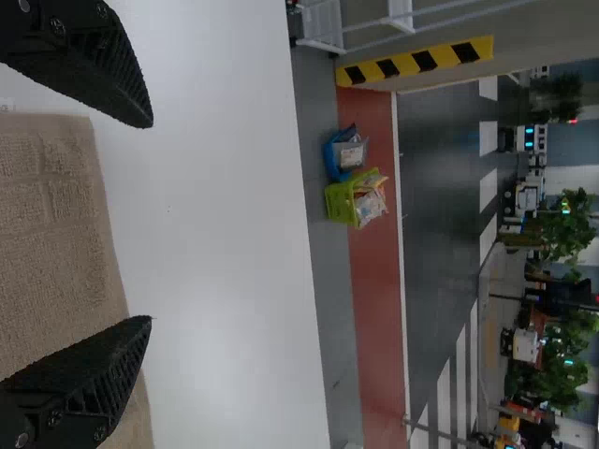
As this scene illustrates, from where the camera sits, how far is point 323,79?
77.97 inches

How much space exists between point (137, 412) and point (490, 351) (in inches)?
327.20

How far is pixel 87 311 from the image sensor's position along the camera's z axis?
24.6cm

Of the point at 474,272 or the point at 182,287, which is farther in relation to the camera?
the point at 474,272

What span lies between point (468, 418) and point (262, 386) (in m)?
6.764

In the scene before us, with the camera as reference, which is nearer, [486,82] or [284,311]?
[284,311]

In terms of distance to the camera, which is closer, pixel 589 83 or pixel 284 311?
pixel 284 311

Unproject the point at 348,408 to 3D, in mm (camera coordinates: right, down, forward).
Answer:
(323, 1218, 2372)

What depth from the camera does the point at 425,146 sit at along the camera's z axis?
11.531 ft

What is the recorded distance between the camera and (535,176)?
40.057 ft

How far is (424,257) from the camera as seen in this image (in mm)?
3611

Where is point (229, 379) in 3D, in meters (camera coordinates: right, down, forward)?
(-0.068, 0.157, 0.361)

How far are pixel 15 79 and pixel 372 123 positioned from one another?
245.9 cm

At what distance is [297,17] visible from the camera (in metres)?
1.709

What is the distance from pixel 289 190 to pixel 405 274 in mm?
2934

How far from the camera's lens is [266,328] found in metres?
0.403

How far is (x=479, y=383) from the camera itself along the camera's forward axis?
6414 millimetres
